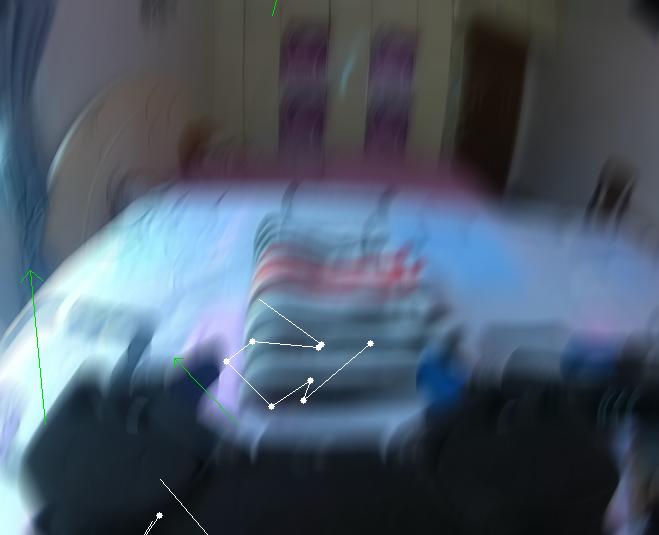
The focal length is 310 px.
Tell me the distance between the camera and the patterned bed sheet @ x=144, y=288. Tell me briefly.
0.4 metres or so.
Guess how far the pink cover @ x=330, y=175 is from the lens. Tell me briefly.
Roughly 1.7 metres from the viewpoint.
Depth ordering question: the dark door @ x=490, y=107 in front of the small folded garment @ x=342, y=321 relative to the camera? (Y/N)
N.
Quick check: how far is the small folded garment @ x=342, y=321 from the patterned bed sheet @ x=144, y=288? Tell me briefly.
Estimated: 0.3 metres.
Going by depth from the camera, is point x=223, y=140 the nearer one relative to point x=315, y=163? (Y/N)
N.
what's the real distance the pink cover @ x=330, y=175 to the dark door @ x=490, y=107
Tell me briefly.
It's about 2.5 metres.
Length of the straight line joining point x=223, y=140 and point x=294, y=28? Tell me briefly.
I get 1.2 metres.
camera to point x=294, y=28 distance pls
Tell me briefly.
That's 1.9 metres.
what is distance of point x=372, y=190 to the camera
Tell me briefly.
1.4 metres, roughly.
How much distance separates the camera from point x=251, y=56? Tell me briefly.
Close to 2.0 metres.
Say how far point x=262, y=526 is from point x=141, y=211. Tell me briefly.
Around 0.7 metres.
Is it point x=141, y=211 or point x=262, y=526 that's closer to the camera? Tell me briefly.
Point x=262, y=526 is the nearer one.
